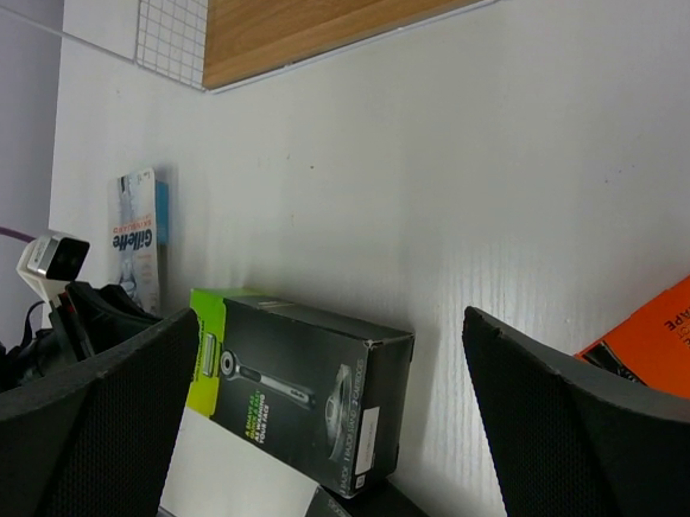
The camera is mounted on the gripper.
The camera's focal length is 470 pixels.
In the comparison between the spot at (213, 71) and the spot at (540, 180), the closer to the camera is the spot at (540, 180).
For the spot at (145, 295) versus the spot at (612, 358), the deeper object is the spot at (145, 295).
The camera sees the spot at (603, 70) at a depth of 251 mm.
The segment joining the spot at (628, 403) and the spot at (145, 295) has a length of 483 mm.
